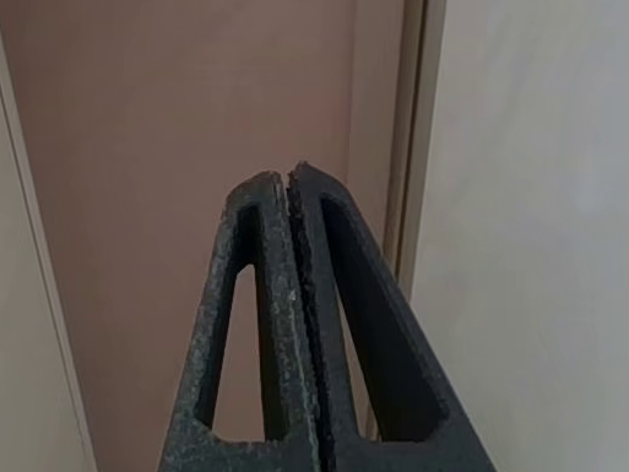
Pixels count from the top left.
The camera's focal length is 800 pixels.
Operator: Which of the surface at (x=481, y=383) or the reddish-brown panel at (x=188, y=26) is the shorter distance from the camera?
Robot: The reddish-brown panel at (x=188, y=26).
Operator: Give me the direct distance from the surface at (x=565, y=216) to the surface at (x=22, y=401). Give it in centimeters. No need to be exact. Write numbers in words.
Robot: Forty-two centimetres.
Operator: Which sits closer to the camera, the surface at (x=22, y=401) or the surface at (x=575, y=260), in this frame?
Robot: The surface at (x=22, y=401).
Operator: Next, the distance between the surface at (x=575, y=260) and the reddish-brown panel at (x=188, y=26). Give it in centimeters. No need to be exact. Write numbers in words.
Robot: Thirty-six centimetres.
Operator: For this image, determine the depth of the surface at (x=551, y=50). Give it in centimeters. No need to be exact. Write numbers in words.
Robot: Fifty-five centimetres.
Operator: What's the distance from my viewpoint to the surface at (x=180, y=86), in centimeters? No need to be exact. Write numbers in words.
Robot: Sixty-two centimetres.
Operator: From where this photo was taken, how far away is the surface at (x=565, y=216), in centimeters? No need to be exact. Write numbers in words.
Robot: Sixty-three centimetres.
